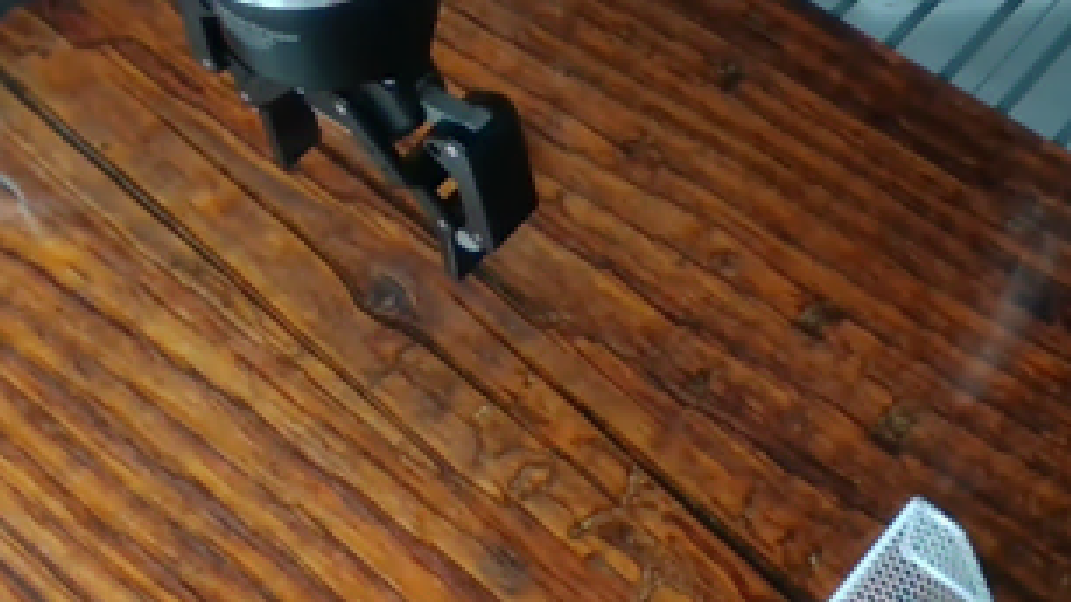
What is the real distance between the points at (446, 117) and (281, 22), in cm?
6.6
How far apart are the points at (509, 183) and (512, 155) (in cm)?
1.1
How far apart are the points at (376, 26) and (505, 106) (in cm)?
5.4
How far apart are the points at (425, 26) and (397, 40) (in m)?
0.014
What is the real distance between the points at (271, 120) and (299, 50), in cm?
12.3
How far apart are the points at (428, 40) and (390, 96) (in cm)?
2.3
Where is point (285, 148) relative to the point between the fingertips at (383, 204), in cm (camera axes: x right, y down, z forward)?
-4.0, -2.3, 0.2
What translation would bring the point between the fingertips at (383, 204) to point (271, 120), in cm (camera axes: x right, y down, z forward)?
-4.1, -3.1, -1.6
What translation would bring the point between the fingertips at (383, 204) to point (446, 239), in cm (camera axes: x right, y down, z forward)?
3.2, 1.7, -4.4
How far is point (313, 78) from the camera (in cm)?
52.6
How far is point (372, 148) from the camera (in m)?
0.571
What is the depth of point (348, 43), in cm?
51.5
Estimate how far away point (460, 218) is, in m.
0.587
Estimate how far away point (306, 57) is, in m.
0.517
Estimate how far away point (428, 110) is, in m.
0.551
